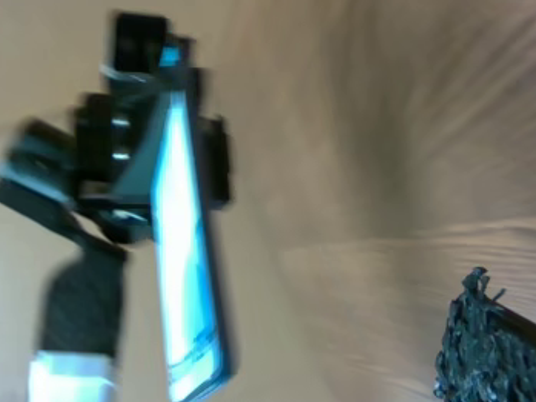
How far does the TCP still need to travel forward to reach the level of the phone, in centimeters? Answer in a sentence.
That'd be 7.4 centimeters.

How far laterally do the gripper fingers have to travel to be aligned with the phone, in centimeters? Tell me briefly.
Approximately 0.9 centimeters to the left.

